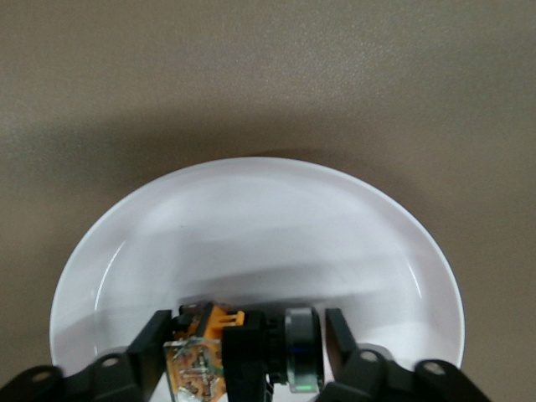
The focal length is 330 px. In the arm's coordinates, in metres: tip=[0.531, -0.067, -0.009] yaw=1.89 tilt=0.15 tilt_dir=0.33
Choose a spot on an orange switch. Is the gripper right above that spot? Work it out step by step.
Orange switch: at (219, 344)
Going straight down, the gripper lands at: (248, 320)
Error right in the image ≈ -0.012 m
Error up in the image ≈ 0.006 m (measured parallel to the ground, though from here the point appears below the landing spot)
Image right, in the arm's axes = (cos(yaw), sin(yaw)) = (cos(1.89), sin(1.89)) = (-0.314, 0.949)
Image up, in the arm's axes = (-sin(yaw), cos(yaw)) = (-0.949, -0.314)
Move = error right * image right + error up * image up = -0.012 * (-0.314, 0.949) + 0.006 * (-0.949, -0.314) = (-0.002, -0.013) m
Target = tip + move = (0.531, -0.067) + (-0.002, -0.013) = (0.529, -0.080) m
Distance to move = sqrt((-0.002)^2 + (-0.013)^2) = 0.013 m
Lined up (within 0.02 m)? 0.013 < 0.02, so yes
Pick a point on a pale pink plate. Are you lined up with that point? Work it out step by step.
Pale pink plate: at (252, 225)
Going straight down, the gripper lands at: (248, 320)
Error right in the image ≈ 0.003 m
Error up in the image ≈ 0.052 m
Image right, in the arm's axes = (cos(yaw), sin(yaw)) = (cos(1.89), sin(1.89)) = (-0.314, 0.949)
Image up, in the arm's axes = (-sin(yaw), cos(yaw)) = (-0.949, -0.314)
Move = error right * image right + error up * image up = 0.003 * (-0.314, 0.949) + 0.052 * (-0.949, -0.314) = (-0.050, -0.013) m
Target = tip + move = (0.531, -0.067) + (-0.050, -0.013) = (0.481, -0.080) m
Distance to move = sqrt((-0.050)^2 + (-0.013)^2) = 0.052 m
Lined up (within 0.02 m)? 0.052 >= 0.02, so no
